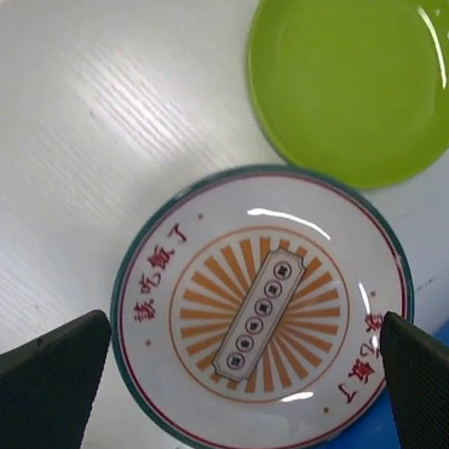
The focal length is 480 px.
Measure the sideways offset of the green plate at [364, 56] from the jaws. Answer in mm. Format: JSON Count right as positive.

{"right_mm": 71}

Along the approach axis only, how far from the fingertips to the green plate at [364, 56] (mm)? Format: JSON

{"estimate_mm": 219}

from the fingertips, is the orange-patterned plate at [257, 286] under 70 mm away
Format: JSON

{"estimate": false}

